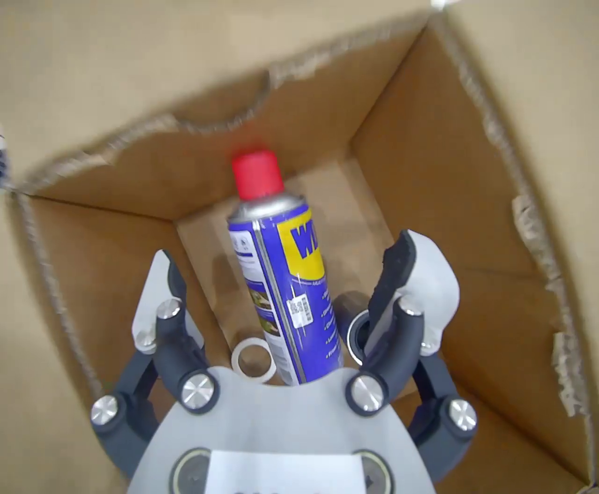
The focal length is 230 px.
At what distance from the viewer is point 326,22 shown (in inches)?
3.87

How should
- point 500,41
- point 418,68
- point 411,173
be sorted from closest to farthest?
point 500,41 → point 418,68 → point 411,173

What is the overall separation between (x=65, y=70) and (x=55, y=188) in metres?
0.06

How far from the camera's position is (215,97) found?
103 mm

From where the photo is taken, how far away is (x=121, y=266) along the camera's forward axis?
0.474 ft

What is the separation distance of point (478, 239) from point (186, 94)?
0.640ft

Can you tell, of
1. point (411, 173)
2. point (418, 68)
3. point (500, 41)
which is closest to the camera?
point (500, 41)

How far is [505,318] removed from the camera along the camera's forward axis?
148mm

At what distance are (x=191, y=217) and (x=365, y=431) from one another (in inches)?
9.62

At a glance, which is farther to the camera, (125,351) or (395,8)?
(125,351)

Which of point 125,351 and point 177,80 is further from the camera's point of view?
point 125,351

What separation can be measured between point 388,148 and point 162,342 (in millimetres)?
214

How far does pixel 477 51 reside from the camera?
0.09 m

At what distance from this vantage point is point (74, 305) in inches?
4.03

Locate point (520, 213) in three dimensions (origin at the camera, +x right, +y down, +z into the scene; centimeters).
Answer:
(12.3, -1.4, 10.6)

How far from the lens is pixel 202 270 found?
0.25m

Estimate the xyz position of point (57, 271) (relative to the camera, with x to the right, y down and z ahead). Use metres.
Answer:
(-0.108, 0.015, 0.101)

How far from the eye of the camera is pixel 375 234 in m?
0.25

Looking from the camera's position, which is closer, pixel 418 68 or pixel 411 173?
pixel 418 68

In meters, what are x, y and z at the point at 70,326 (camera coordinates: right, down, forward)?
(-0.096, 0.039, 0.096)

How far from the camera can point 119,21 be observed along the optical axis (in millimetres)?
94

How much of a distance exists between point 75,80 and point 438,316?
0.590 feet

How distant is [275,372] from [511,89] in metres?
0.29
